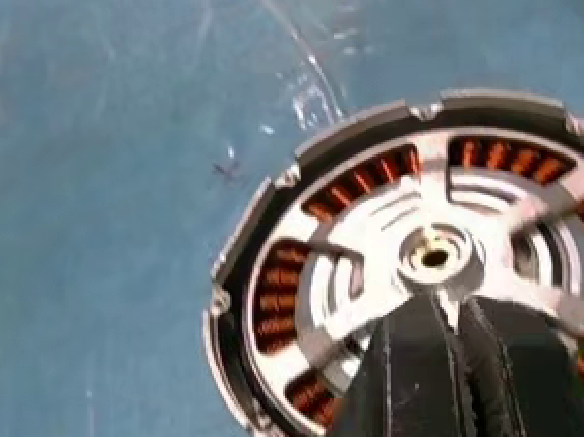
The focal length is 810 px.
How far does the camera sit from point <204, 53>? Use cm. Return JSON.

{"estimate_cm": 28.1}

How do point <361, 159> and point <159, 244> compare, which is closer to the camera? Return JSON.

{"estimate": "point <361, 159>"}

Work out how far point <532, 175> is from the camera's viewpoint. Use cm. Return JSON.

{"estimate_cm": 16.8}

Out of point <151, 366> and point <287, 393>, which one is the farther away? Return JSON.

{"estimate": "point <151, 366>"}

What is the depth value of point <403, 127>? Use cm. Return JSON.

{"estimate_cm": 18.8}

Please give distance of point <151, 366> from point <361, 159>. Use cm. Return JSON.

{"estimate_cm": 7.3}

